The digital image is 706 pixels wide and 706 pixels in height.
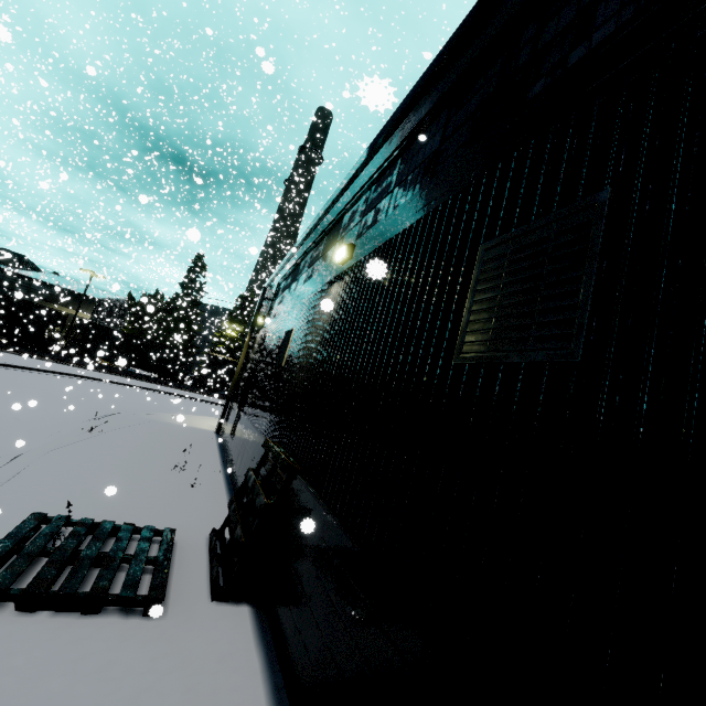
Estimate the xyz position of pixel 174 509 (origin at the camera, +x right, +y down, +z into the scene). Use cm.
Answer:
(-359, 315, 712)

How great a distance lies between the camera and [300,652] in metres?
3.48

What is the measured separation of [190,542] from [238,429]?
600 centimetres

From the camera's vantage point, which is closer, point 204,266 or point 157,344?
point 157,344

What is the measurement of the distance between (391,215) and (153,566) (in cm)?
589

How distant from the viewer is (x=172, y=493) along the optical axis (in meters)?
7.91

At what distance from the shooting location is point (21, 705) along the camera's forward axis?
271 centimetres

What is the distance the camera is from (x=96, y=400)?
18375 mm

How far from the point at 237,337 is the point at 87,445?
144ft

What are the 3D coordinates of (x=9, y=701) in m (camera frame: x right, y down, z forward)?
(-2.64, 2.67, 2.71)

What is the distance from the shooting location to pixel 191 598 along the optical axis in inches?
178

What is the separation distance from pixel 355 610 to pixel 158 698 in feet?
6.39

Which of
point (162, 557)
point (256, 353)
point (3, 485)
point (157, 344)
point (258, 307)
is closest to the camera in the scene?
point (162, 557)

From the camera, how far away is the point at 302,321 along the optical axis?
8.15 m

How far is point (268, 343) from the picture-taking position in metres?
11.9

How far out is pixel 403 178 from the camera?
18.2 feet

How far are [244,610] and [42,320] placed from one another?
40781 millimetres

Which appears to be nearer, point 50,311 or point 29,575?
point 29,575

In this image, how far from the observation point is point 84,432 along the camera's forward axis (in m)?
10.7

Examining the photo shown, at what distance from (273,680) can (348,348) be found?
3744 mm

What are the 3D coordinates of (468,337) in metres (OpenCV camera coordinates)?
(0.87, -0.12, 2.66)

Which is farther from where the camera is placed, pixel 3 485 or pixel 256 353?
pixel 256 353

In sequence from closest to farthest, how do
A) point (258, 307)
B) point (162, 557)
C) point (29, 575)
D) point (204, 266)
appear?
point (29, 575) < point (162, 557) < point (258, 307) < point (204, 266)
